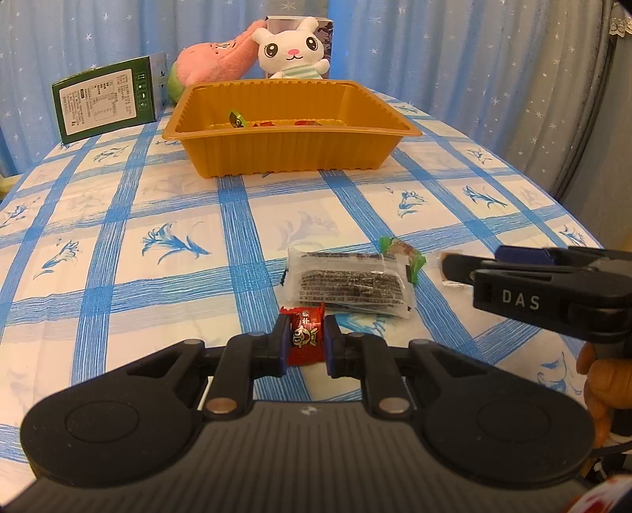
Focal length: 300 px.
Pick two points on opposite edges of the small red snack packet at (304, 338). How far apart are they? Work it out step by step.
Physical size ≈ 3.1 cm
Opposite edges: (301, 307), (308, 365)
Size in the image = √((308 − 301)² + (365 − 307)²) = 58 px
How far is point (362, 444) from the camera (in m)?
0.048
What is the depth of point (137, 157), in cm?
34.1
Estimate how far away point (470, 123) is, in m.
0.890
